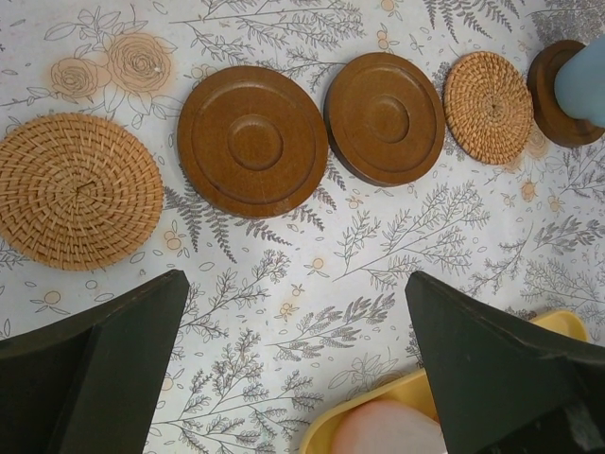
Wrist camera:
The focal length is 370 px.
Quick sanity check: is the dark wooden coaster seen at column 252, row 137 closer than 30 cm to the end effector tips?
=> yes
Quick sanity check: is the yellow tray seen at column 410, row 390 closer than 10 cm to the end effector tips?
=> no
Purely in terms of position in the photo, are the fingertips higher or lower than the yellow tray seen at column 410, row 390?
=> higher
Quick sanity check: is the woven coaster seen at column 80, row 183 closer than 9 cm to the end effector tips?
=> no
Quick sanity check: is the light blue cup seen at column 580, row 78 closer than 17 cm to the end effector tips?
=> no
